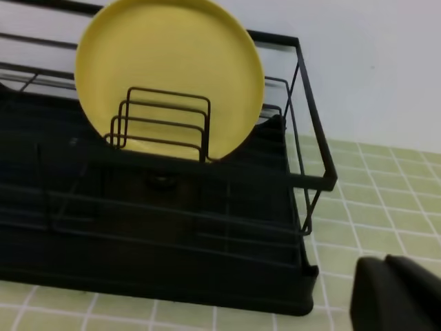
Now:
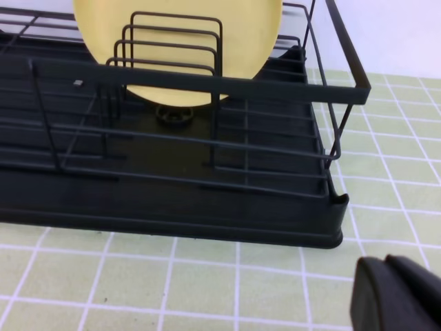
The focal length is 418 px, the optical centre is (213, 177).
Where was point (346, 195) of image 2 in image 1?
[316, 267]
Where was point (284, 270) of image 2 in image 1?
out of view
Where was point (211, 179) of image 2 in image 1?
[193, 243]
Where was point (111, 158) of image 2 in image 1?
[100, 219]
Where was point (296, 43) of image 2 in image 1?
[278, 113]
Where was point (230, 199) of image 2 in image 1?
[210, 264]
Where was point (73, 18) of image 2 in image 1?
[71, 78]
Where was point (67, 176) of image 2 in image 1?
[57, 236]
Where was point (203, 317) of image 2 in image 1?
out of view
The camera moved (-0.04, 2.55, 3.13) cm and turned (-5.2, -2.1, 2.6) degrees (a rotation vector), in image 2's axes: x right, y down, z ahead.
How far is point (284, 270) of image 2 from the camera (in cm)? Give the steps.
Same point in image 1: out of view, so can't triangulate
Estimated depth ≈ 32.2 cm
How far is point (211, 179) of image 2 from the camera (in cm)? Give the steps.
Same point in image 1: (193, 243)
Lens distortion: small
With the camera's turn undone = (193, 243) rotated by (5.2, 2.1, -2.6) degrees = (211, 205)
Shift in y = 205 - 179 = 26 px
Pixels from centre = 205 - 177 = 28 px
Depth = (focal length · move down - pixels from centre · move ahead) / shift = (418 · 2.55 - 28 · 3.13) / 26 = (1065.9 - 87.64) / 26 = 978.26 / 26 = 37.6 cm
